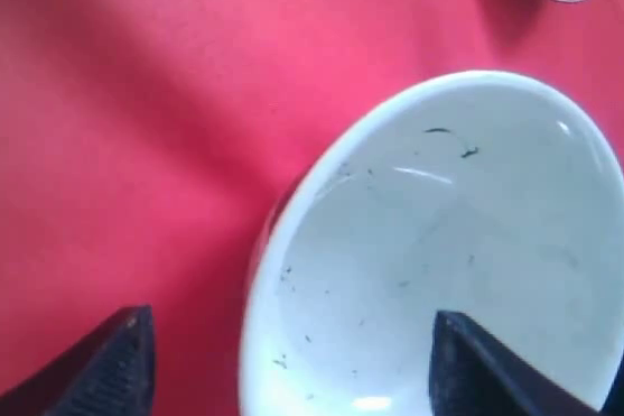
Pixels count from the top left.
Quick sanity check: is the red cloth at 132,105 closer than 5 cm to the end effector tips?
No.
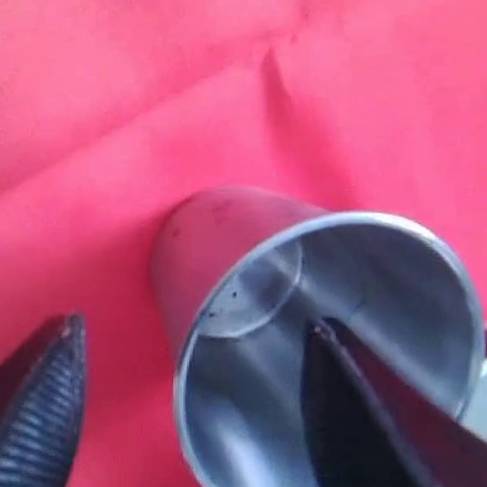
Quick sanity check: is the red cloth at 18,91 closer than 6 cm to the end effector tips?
No.
